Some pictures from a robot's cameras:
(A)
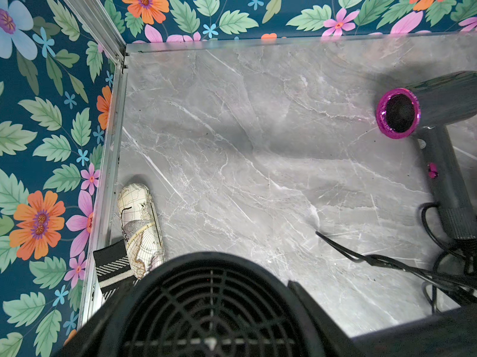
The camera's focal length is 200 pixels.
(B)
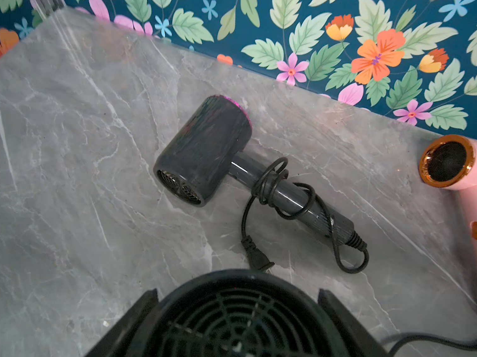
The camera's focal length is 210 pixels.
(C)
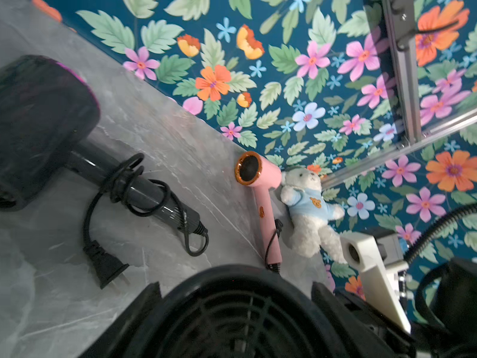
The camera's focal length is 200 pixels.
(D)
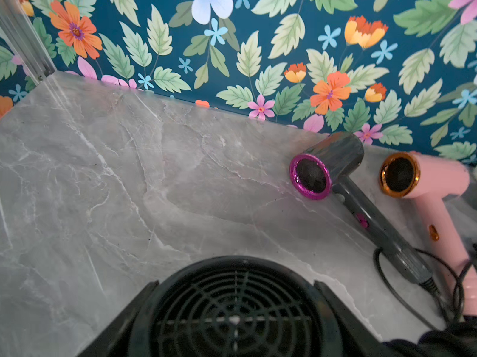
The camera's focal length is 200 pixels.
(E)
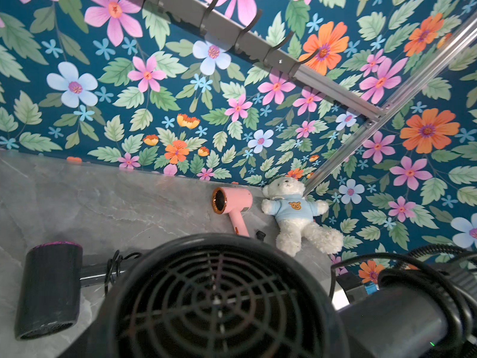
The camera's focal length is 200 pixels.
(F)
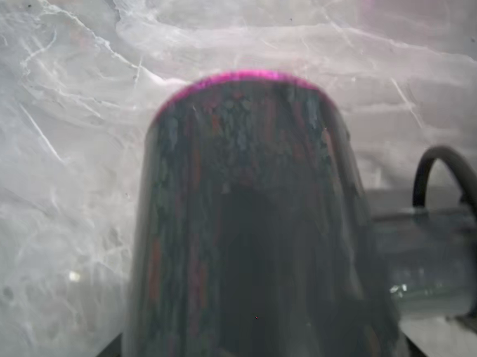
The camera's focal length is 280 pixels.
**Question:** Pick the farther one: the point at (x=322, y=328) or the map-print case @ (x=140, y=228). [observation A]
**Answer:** the map-print case @ (x=140, y=228)

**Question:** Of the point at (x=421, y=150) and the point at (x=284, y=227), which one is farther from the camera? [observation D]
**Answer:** the point at (x=421, y=150)

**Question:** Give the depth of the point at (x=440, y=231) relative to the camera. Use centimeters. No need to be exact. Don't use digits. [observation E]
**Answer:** sixty centimetres

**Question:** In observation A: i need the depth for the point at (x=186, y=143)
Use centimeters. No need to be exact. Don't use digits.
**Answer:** thirty-nine centimetres

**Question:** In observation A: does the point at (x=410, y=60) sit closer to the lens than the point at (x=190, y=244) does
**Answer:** no

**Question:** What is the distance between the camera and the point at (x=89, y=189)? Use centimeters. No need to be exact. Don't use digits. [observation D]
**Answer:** twenty-nine centimetres

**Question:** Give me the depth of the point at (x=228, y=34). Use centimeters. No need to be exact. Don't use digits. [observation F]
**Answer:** twenty-one centimetres

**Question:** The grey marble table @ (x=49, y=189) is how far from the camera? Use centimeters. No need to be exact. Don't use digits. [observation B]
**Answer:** twenty-five centimetres

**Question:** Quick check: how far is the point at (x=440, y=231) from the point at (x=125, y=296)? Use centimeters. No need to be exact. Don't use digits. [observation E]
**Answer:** seventy-nine centimetres

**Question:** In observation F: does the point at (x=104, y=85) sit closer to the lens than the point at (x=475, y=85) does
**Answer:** no

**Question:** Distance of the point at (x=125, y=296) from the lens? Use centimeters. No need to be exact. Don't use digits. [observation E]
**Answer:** seven centimetres

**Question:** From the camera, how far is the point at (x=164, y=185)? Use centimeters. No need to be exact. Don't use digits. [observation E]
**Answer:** fifty-six centimetres

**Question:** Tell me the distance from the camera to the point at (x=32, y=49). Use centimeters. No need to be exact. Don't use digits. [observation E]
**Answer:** thirty-two centimetres

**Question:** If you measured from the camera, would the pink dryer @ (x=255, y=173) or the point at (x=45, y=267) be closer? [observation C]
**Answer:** the point at (x=45, y=267)

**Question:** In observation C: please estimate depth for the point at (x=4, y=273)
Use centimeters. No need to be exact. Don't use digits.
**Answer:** sixteen centimetres

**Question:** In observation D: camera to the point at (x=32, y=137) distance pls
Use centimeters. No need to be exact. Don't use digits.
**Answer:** thirty-two centimetres

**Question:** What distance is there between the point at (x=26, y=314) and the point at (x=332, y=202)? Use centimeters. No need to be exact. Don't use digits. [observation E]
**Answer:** ninety centimetres

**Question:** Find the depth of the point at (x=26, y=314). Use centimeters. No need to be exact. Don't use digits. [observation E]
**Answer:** twenty-four centimetres

